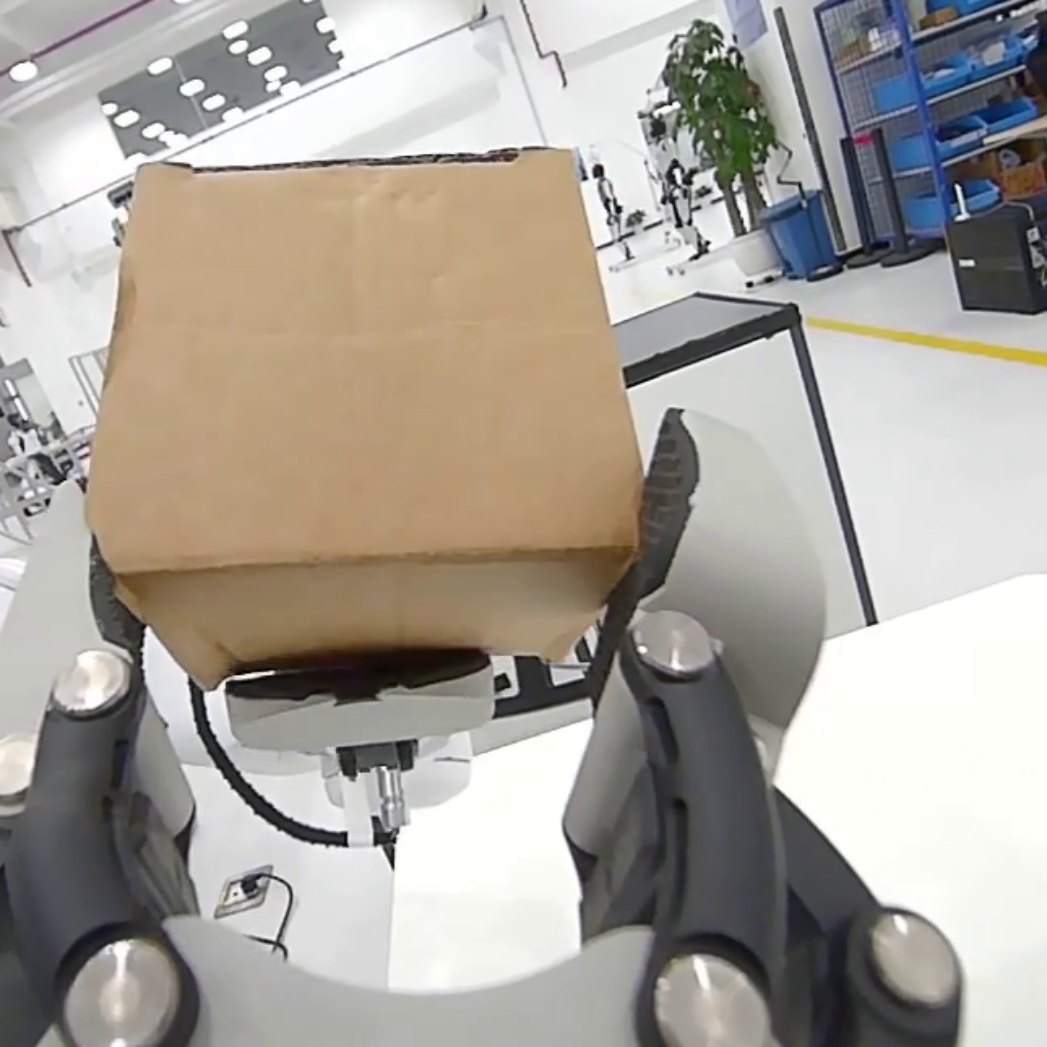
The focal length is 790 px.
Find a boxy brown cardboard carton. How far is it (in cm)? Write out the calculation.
Position in the image: (369, 419)
Edges: (97, 427), (626, 406)
Apparent size = sqrt((626 - 97)^2 + (427 - 406)^2) = 529 px
Actual size ≈ 7.4 cm
Depth = focal length * actual size / apparent size = 790 * 7.4 / 529 = 11.1 cm
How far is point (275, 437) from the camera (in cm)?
10.9
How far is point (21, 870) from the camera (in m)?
0.071
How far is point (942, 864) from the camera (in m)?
0.445
